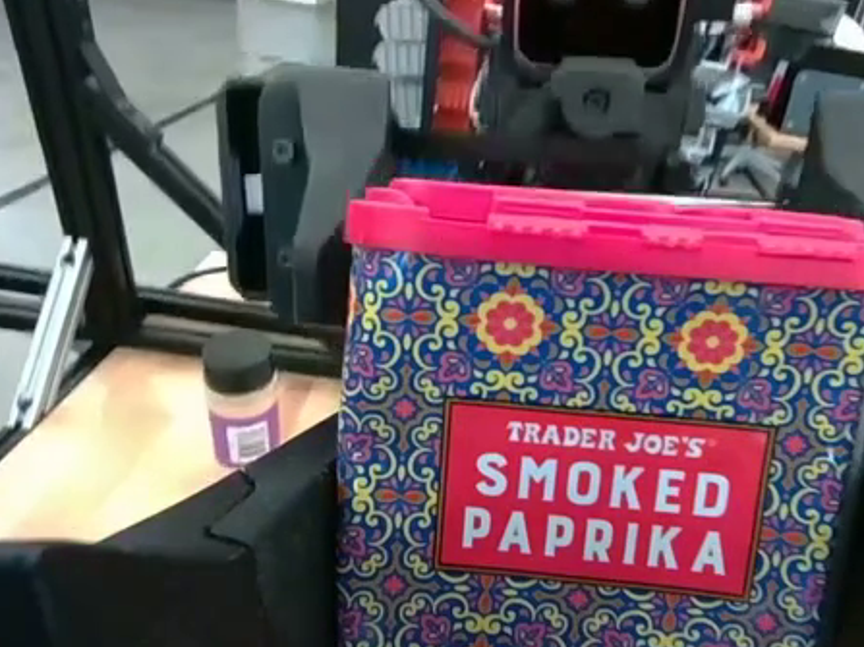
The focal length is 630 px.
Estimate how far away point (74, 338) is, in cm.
54.5
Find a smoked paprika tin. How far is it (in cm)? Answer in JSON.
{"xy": [613, 346], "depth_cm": 6.9}
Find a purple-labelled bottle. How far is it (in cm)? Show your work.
Location: (240, 371)
Opposite edges: (207, 402), (277, 393)
Apparent size = √((277 − 207)² + (402 − 393)²) = 71 px
Real size ≈ 4.4 cm
Distance = focal length × real size ÷ apparent size = 630 × 4.4 ÷ 71 = 39.0 cm
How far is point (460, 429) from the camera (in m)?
0.07
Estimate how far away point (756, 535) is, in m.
0.07
